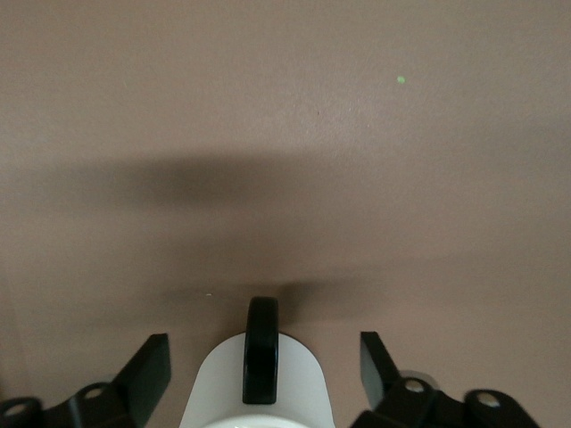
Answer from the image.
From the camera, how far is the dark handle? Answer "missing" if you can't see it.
165 millimeters

